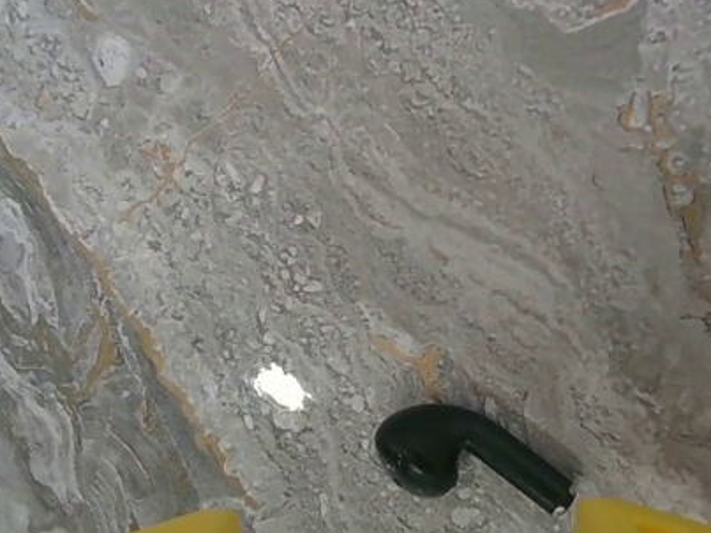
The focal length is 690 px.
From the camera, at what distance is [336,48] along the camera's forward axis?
0.121 meters

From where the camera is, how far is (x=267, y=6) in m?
0.127

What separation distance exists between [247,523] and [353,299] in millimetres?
54

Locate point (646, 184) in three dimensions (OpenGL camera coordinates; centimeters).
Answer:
(4.3, 1.2, -9.9)

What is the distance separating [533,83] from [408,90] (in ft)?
0.070

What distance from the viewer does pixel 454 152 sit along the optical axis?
0.370 feet

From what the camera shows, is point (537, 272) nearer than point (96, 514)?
Yes

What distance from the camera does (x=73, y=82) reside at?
0.501 ft

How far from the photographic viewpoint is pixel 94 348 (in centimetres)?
15.8

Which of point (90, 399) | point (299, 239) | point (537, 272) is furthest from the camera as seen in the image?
point (90, 399)

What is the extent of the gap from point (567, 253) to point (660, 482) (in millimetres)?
38

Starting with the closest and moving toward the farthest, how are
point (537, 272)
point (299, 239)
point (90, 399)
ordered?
point (537, 272) → point (299, 239) → point (90, 399)

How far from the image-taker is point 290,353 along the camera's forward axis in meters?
0.132

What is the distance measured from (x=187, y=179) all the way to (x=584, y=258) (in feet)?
0.260

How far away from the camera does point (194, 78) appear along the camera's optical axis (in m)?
0.137

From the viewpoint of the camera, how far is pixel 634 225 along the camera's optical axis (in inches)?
3.94

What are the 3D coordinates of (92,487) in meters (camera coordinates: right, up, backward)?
(-0.061, -0.051, -0.163)

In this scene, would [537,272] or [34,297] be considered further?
[34,297]

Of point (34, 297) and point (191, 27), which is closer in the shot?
point (191, 27)

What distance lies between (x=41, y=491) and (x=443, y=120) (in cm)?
13.4

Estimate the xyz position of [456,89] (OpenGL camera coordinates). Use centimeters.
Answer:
(1.6, 2.9, -11.2)

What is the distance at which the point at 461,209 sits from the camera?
11.3 cm

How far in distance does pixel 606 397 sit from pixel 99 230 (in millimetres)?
110
